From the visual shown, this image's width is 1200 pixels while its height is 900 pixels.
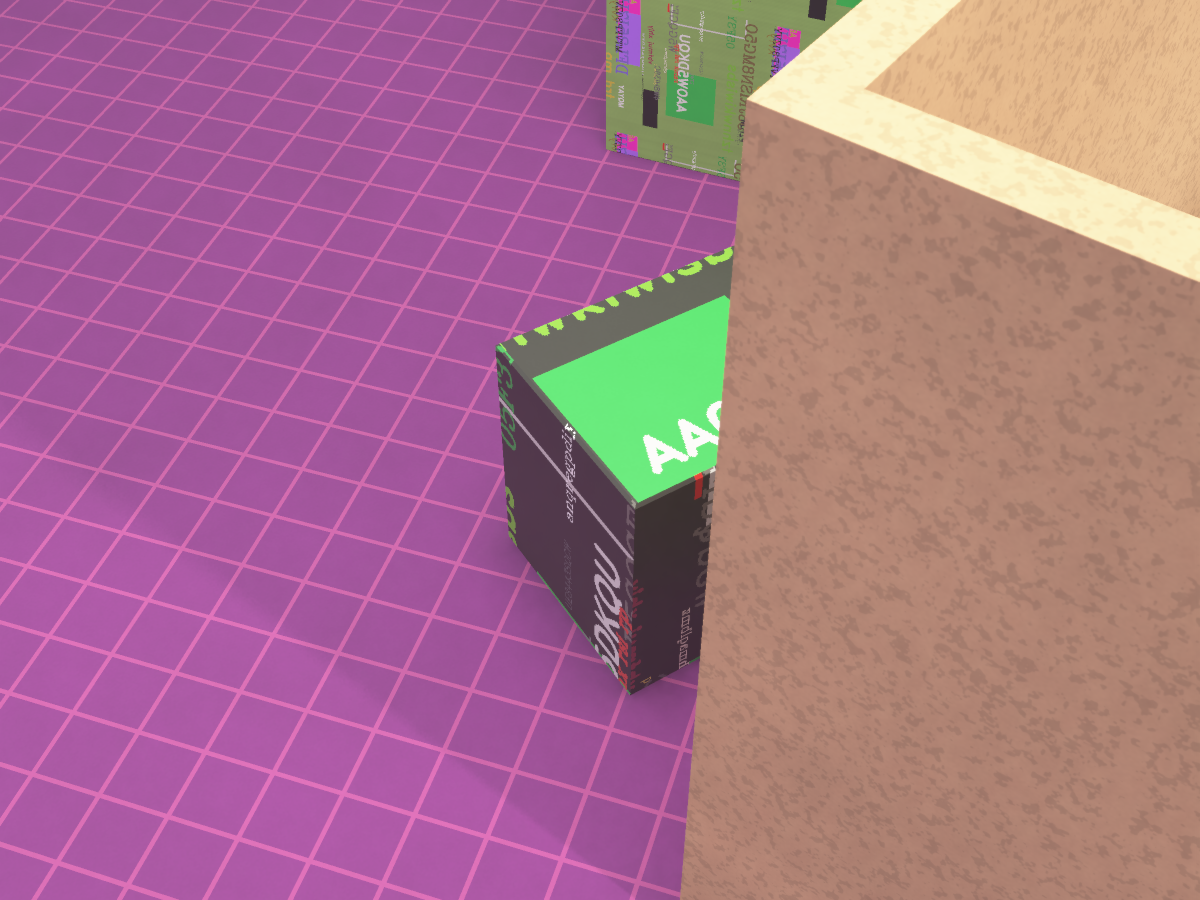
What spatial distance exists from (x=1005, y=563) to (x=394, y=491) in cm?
25.6

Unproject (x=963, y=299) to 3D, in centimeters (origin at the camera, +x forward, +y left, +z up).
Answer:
(17.4, -4.2, 1.8)

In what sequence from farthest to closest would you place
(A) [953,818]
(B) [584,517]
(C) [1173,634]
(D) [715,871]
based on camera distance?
(B) [584,517]
(D) [715,871]
(A) [953,818]
(C) [1173,634]

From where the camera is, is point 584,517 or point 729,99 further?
point 729,99

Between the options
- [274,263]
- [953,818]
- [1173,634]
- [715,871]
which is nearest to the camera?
[1173,634]

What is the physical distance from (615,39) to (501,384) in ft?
0.603

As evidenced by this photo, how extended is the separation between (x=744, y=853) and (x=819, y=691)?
6.5 centimetres

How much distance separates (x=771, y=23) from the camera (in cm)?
47.6

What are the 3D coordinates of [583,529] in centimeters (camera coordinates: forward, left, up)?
(35.9, 0.4, -1.9)

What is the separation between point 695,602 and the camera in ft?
1.203

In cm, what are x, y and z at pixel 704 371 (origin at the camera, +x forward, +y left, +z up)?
(35.4, -2.5, 1.9)

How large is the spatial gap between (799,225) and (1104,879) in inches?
4.51

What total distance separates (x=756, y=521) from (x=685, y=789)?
0.154 m

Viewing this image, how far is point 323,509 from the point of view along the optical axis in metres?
0.422

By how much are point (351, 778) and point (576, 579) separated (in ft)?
0.242

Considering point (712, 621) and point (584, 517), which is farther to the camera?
point (584, 517)

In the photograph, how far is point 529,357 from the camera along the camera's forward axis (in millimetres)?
357

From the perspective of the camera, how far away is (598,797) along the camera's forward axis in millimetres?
360

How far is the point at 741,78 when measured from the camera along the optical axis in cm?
49.5

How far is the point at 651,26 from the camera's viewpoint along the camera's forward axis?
0.494 m

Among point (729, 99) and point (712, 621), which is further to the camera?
point (729, 99)

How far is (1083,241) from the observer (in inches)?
6.26

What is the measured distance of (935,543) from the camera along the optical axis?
0.203 meters
